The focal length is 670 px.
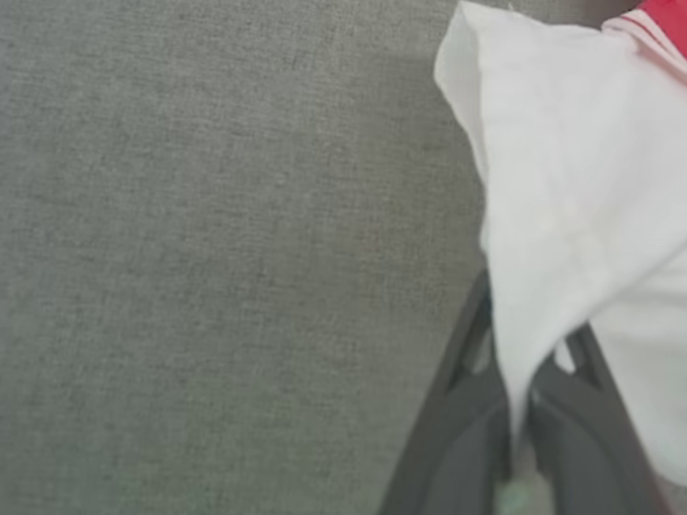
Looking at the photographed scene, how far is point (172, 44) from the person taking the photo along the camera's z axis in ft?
0.734

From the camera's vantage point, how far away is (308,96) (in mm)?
219

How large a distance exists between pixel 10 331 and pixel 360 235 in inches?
3.69

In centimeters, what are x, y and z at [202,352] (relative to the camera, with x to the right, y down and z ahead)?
(-3.7, 2.6, 20.2)

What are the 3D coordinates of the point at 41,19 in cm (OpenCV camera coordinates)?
(-8.8, -7.2, 22.6)

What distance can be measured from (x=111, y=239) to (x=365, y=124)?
7.9 centimetres

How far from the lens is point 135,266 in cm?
20.7

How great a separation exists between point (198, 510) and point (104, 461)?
2.7 centimetres

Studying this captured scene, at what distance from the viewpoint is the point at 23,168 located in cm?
21.3

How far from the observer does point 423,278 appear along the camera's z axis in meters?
0.206

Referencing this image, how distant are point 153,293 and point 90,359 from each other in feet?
0.074

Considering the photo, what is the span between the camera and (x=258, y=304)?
0.672 ft

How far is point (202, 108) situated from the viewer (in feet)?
0.715

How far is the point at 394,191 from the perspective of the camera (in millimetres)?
211

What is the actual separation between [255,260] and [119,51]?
0.078 meters

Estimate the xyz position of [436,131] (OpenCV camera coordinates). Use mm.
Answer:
(30, -41, 216)

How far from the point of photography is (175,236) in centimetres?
20.9

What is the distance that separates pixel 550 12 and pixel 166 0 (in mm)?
127
